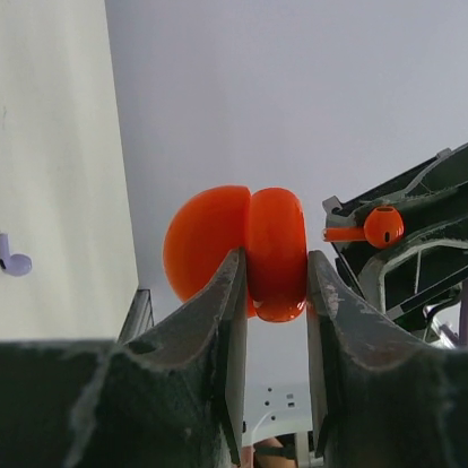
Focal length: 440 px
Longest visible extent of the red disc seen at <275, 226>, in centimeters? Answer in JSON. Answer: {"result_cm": 4.3}
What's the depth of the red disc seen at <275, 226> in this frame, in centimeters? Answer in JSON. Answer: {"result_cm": 13.7}
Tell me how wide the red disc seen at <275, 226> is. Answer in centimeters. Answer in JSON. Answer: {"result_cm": 1.9}
